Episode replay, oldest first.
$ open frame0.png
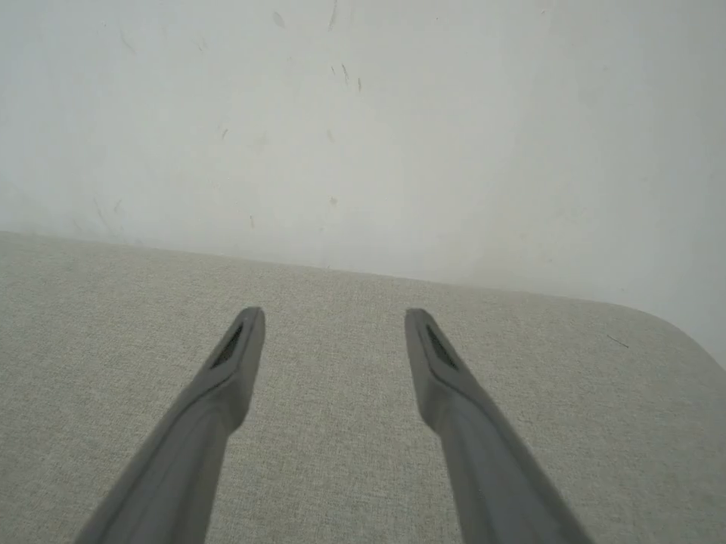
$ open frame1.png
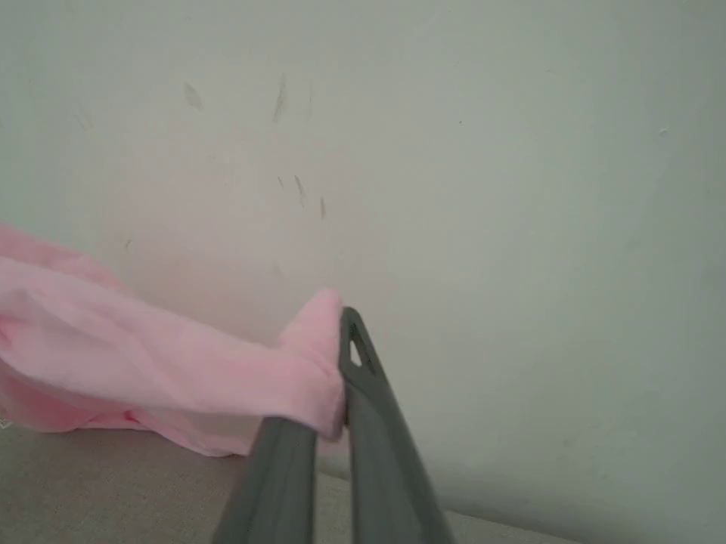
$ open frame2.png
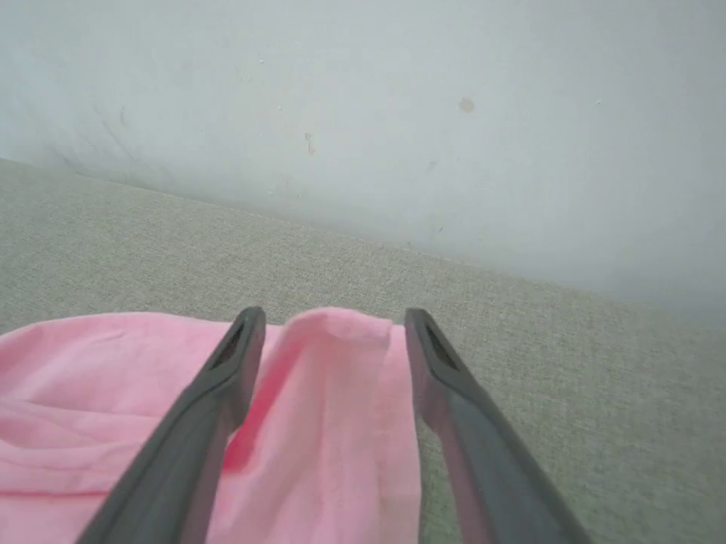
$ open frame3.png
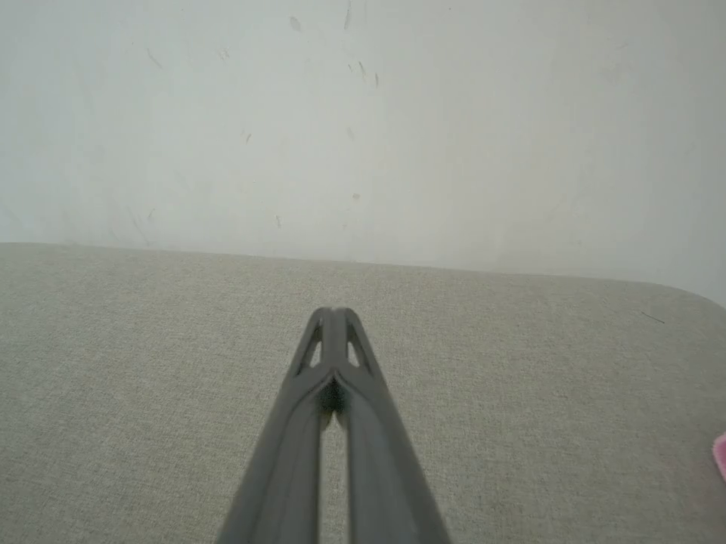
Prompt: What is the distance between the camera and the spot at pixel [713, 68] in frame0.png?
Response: The distance from the camera to the spot at pixel [713, 68] in frame0.png is 0.400m.

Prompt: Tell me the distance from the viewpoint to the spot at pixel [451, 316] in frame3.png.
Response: Seen from the camera, the spot at pixel [451, 316] in frame3.png lies at a depth of 0.360m.

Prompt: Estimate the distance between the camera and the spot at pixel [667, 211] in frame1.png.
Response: The estimated depth of the spot at pixel [667, 211] in frame1.png from the camera is 0.226m.

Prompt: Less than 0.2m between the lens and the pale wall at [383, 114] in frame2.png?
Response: No.

